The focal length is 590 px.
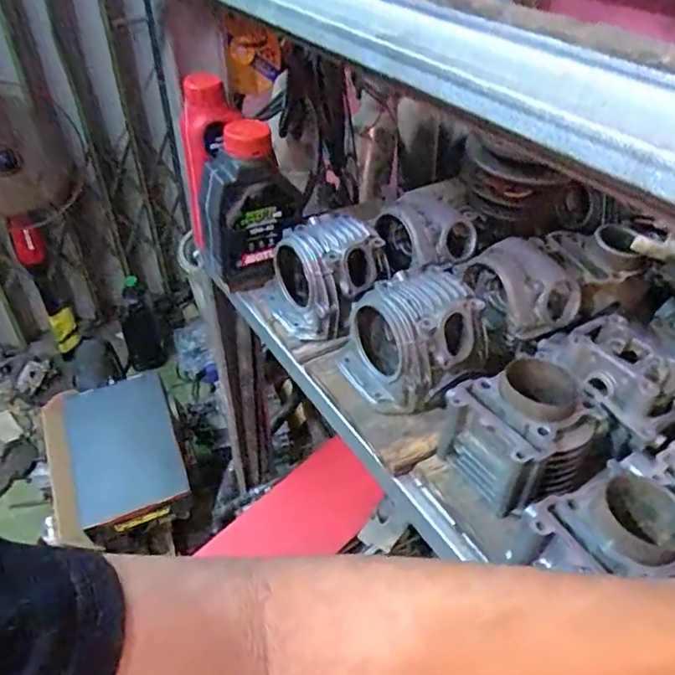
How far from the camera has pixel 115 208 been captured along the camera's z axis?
7.406 feet

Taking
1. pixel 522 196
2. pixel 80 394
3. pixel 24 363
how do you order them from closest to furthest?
pixel 522 196 → pixel 80 394 → pixel 24 363

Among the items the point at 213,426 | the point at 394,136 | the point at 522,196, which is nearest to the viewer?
the point at 522,196

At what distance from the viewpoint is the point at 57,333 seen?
6.724ft

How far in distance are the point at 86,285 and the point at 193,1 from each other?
1.674m

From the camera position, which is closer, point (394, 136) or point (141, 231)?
point (394, 136)

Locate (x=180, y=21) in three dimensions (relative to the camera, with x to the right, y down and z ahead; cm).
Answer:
(-15.7, -31.6, 58.7)

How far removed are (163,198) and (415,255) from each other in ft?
5.168

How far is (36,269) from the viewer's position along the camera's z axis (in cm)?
197.9

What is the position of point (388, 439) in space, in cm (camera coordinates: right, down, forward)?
(4.9, 9.9, 56.9)

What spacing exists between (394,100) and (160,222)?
136.5 centimetres

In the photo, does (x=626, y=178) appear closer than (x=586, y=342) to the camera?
Yes

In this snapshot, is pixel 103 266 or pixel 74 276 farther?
pixel 103 266

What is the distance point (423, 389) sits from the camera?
0.575m

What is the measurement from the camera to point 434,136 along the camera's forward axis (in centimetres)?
108.4

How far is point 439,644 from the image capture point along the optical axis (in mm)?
281

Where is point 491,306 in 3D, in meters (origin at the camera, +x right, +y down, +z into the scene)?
(0.182, -0.036, 0.694)

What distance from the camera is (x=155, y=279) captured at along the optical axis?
2.405m

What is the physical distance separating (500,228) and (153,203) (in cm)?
160.4

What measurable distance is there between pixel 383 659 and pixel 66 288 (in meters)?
2.030

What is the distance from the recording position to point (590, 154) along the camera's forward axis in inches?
9.16

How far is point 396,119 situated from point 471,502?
29.09 inches

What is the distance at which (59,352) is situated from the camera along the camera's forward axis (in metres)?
2.071
